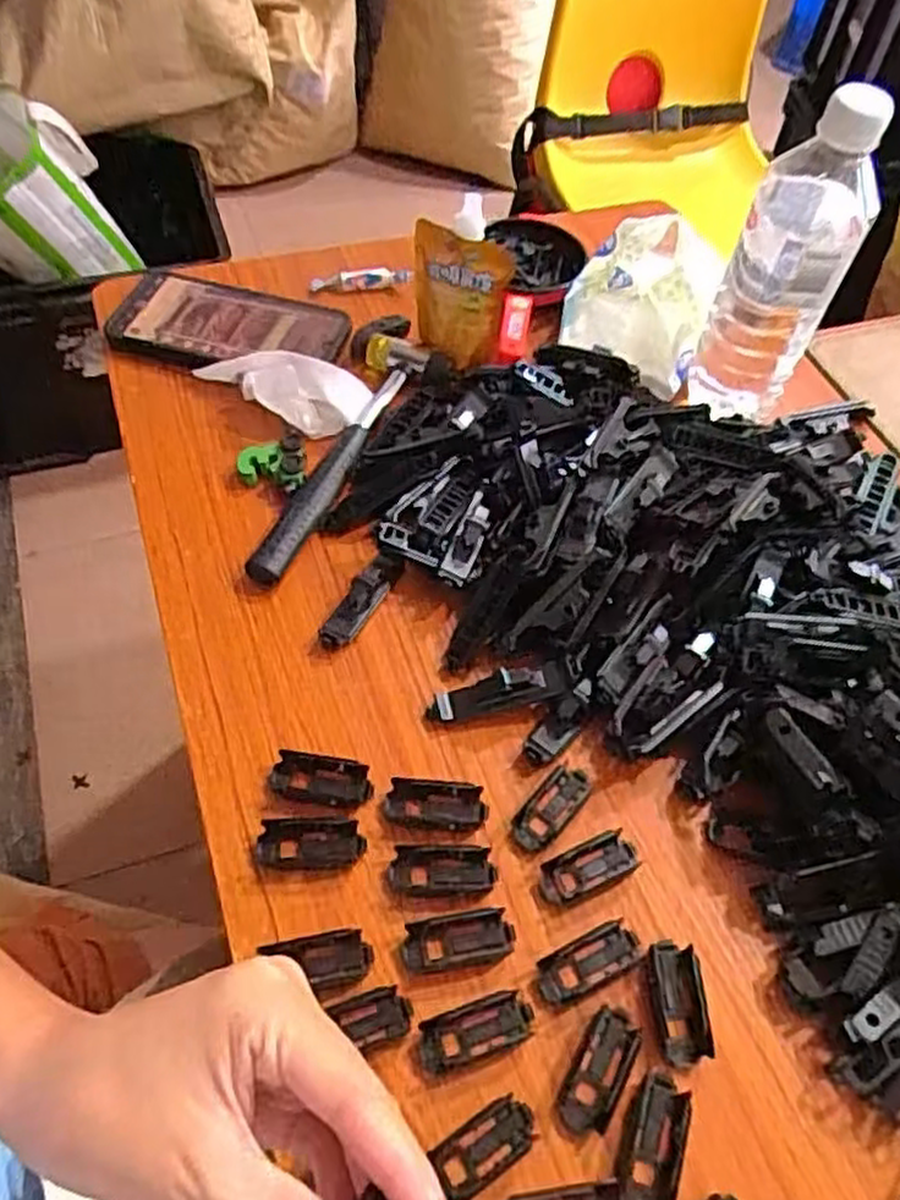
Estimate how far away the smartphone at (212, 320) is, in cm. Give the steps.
Edges: (117, 306), (339, 354)
Physical span across the line of sight ≈ 16.1 cm
Apparent span = √((339 − 117)² + (354 − 306)²) = 227 px
Focal length ≈ 850 px
Depth = focal length × physical span / apparent span = 850 × 16.1 / 227 = 60.3 cm
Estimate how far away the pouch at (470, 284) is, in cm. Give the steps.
Edges: (456, 233), (457, 368)
Physical span across the line of sight ≈ 9.3 cm
Apparent span = √((457 − 456)² + (368 − 233)²) = 135 px
Depth = focal length × physical span / apparent span = 850 × 9.3 / 135 = 58.6 cm
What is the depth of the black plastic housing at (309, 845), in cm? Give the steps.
Edges: (254, 844), (366, 844)
Physical span across the line of sight ≈ 5.3 cm
Apparent span = 366 − 254 = 112 px
Depth = focal length × physical span / apparent span = 850 × 5.3 / 112 = 40.2 cm
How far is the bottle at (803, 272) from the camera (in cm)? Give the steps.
Edges: (876, 85), (712, 415)
Physical span across the line of sight ≈ 22.8 cm
Apparent span = √((876 − 712)² + (415 − 85)²) = 369 px
Depth = focal length × physical span / apparent span = 850 × 22.8 / 369 = 52.5 cm
